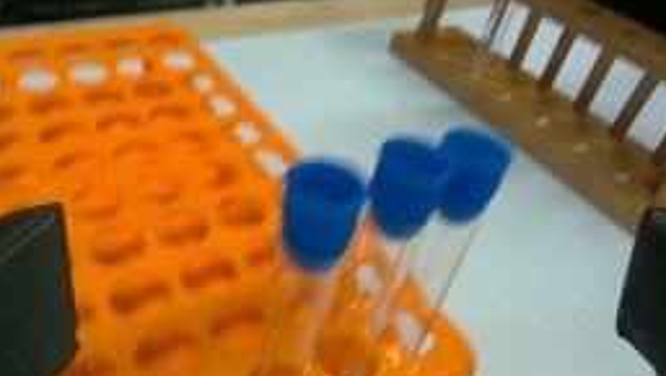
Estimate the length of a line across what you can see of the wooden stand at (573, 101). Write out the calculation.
Physical size: about 8.9 cm
Opposite edges: (544, 161), (616, 14)
Size in pixels = sqrt((616 - 544)^2 + (161 - 14)^2) = 164 px
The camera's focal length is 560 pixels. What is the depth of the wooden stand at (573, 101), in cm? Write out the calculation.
Distance from the camera = focal length * physical size / size in pixels = 560 * 8.9 / 164 = 30.4 cm
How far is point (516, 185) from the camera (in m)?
0.326
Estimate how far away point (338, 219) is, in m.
0.102
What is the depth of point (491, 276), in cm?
26.6
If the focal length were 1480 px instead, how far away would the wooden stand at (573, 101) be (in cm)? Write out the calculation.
Distance from the camera = focal length * physical size / size in pixels = 1480 * 8.9 / 164 = 80.3 cm
